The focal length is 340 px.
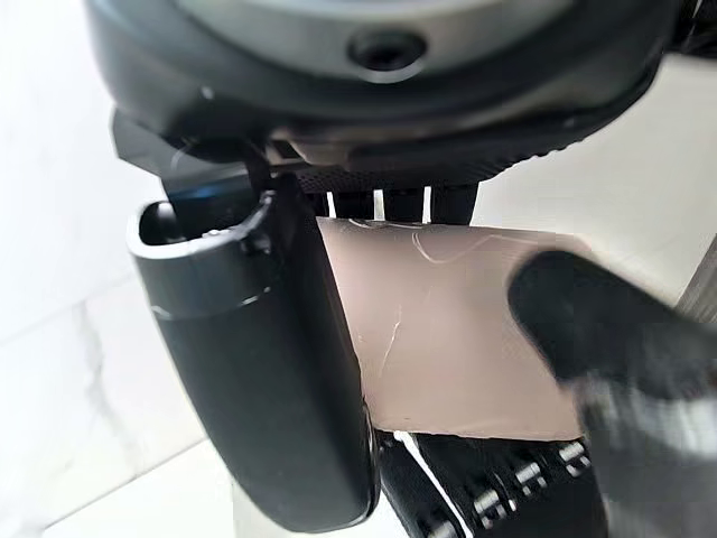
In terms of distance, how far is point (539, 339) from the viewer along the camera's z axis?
8.4 centimetres

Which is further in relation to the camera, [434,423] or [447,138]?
[434,423]

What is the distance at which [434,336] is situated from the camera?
10.2 cm

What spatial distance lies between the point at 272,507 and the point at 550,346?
74 millimetres

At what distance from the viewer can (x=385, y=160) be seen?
0.225 ft

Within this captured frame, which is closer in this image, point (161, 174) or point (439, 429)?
point (161, 174)

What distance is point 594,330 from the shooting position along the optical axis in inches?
2.84

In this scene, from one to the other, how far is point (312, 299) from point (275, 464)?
1.42 inches

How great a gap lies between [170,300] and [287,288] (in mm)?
18

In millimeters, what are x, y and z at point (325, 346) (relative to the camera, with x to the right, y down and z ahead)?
(-6, 13, 67)

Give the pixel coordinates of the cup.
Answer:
(449,335)

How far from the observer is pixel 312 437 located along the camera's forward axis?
7.0cm

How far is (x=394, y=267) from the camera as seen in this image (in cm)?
10.5

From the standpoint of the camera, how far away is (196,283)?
0.176ft

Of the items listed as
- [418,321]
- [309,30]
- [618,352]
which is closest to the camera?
[309,30]

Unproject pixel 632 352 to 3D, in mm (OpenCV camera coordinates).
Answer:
(53, 14, 65)

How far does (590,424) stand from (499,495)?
0.078m

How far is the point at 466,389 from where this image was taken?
10.4cm
